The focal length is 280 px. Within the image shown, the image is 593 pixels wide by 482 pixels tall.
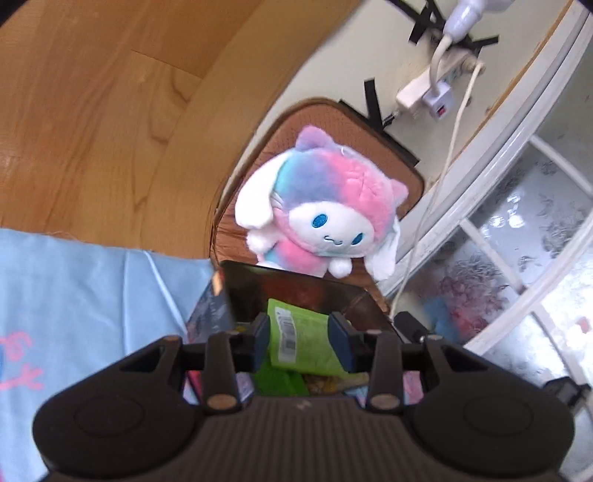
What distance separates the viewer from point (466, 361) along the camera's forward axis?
0.246ft

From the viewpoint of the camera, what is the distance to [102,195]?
0.24 metres

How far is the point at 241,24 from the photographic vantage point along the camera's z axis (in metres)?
0.19

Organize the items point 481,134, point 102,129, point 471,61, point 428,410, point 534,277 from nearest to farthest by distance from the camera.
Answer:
1. point 428,410
2. point 102,129
3. point 471,61
4. point 534,277
5. point 481,134

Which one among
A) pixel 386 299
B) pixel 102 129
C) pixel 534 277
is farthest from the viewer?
pixel 386 299

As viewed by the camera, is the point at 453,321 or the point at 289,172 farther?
the point at 453,321

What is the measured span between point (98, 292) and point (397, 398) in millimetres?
243

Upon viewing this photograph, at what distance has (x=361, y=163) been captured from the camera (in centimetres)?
27.3

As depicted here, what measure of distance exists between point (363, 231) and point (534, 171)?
0.46 m

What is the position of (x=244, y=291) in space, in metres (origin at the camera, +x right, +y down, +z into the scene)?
(-0.045, 0.029, 0.203)

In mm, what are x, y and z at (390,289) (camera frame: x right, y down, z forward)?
(194, 81, 598)

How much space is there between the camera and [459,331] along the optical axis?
1.610ft

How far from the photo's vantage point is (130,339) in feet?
0.60

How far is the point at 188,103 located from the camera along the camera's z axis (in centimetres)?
23.5

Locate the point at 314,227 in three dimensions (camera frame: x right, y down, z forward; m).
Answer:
(0.010, -0.026, 0.275)

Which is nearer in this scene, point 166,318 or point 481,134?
point 166,318

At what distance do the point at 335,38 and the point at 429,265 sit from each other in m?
0.48

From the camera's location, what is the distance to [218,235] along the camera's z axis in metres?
0.35

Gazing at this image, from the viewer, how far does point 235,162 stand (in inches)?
12.38

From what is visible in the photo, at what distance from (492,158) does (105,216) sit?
26.69 inches

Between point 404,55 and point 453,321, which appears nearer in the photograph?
point 404,55

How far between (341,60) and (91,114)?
0.28 m

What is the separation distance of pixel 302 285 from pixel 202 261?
0.452ft
